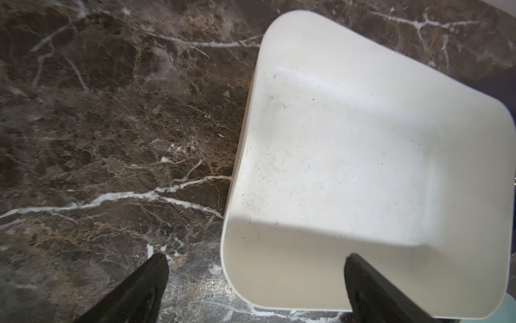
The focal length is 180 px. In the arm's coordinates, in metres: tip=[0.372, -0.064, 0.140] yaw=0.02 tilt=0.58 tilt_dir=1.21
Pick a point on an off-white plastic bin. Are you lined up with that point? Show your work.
Off-white plastic bin: at (375, 163)
Going straight down, the gripper lands at: (228, 214)
Gap right in the image ≈ 0.220 m
Gap up in the image ≈ 0.060 m
Image right, in the arm's axes = (cos(yaw), sin(yaw)) = (cos(0.02), sin(0.02)) = (1.000, 0.020)
Image up, in the arm's axes = (-sin(yaw), cos(yaw)) = (-0.020, 1.000)
Move = gap right × image right + gap up × image up = 0.220 × (1.000, 0.020) + 0.060 × (-0.020, 1.000) = (0.219, 0.064) m
Target = tip + move = (0.372, -0.064) + (0.219, 0.064) = (0.591, 0.000) m
Distance to move = √(0.219² + 0.064²) = 0.228 m
Lined up (within 0.02 m)? 0.228 ≥ 0.02, so no
